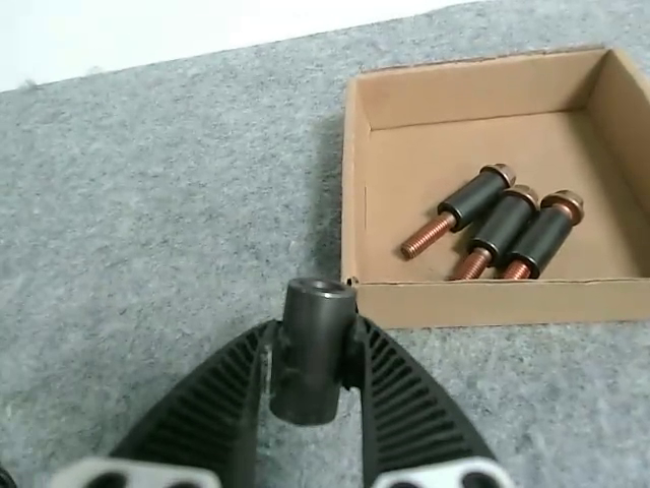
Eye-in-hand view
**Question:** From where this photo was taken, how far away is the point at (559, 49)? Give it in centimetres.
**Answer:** The depth is 26.7 centimetres.

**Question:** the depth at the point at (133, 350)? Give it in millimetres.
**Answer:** The depth is 224 millimetres.

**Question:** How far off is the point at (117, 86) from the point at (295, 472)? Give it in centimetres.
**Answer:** Just about 35.9 centimetres.

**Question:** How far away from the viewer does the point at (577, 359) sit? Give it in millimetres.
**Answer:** Roughly 191 millimetres.

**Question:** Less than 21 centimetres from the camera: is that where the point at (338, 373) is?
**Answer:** yep

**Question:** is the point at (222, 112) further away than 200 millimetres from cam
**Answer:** yep

